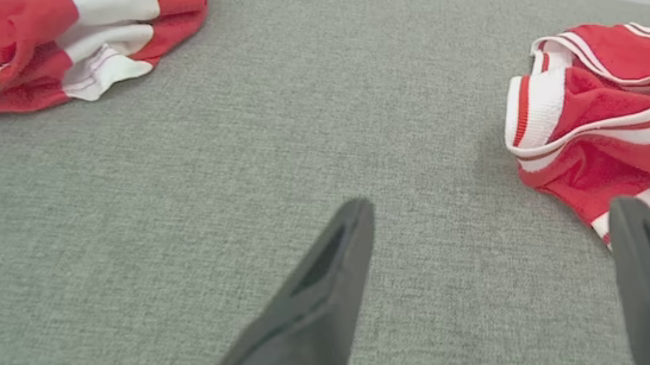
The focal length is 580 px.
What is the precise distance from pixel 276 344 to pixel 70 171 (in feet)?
0.622

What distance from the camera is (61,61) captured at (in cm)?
27.3

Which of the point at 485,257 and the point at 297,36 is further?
the point at 297,36

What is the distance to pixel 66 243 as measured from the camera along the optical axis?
22.2 centimetres

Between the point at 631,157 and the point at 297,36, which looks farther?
the point at 297,36

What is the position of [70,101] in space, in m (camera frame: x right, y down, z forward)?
(-0.103, -0.034, 0.276)

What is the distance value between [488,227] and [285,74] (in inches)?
5.16

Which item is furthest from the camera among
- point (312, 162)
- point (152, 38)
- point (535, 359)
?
point (152, 38)

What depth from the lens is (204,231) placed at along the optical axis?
22.2 cm

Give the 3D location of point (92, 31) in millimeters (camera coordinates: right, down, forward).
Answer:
(-96, -64, 278)

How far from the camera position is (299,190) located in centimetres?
23.4

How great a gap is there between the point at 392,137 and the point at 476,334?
0.333 feet

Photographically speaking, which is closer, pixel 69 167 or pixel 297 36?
pixel 69 167

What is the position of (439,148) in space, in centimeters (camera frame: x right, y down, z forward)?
(5.0, -1.5, 24.9)

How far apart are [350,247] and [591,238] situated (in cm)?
15.0

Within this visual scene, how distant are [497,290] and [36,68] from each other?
206 millimetres

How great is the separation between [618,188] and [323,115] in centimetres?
13.3

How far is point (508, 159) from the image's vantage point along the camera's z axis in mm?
243

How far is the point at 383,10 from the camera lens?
1.161 ft

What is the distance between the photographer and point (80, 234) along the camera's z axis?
224 mm

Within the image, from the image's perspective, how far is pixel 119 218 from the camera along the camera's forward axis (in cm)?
22.8

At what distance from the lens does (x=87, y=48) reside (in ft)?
0.911

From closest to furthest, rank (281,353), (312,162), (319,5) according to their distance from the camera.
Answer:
(281,353) → (312,162) → (319,5)
